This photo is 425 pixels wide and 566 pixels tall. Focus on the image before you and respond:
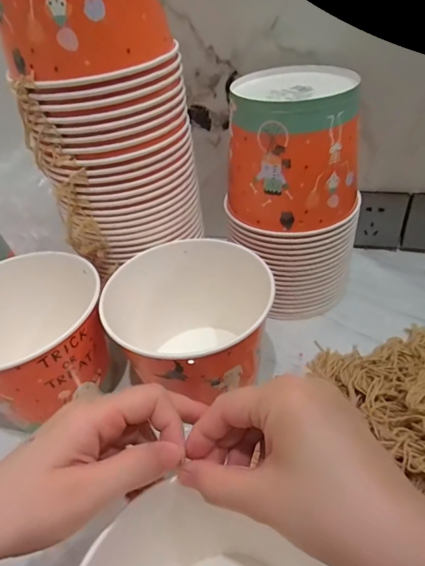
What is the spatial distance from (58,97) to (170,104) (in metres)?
0.101

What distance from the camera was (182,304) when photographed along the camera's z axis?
471 mm

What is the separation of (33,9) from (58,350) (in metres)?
0.274

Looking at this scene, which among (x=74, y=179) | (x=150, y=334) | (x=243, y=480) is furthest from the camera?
(x=150, y=334)

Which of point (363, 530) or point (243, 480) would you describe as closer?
point (363, 530)

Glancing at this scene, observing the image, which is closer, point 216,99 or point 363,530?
point 363,530

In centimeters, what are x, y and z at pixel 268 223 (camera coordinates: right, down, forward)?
(6.2, -6.5, 43.5)

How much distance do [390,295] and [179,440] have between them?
403 millimetres

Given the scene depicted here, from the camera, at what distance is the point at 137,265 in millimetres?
439

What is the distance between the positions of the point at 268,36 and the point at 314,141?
0.584ft

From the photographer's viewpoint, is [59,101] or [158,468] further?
[59,101]

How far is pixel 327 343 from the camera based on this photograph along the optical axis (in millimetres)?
482

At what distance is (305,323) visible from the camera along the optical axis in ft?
1.668

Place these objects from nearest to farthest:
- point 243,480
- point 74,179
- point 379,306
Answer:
1. point 243,480
2. point 74,179
3. point 379,306

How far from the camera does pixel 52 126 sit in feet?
1.152

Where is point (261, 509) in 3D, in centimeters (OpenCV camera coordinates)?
(2.4, 11.0, 19.1)

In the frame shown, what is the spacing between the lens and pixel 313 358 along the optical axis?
18.44 inches

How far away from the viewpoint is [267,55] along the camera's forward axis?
475 mm

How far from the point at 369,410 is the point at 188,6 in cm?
48.6

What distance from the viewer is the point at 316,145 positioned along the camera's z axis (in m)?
0.381

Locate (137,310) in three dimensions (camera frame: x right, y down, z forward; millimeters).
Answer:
(-87, 32, 458)

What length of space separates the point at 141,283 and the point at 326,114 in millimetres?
258

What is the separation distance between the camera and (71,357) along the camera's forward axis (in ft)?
1.227
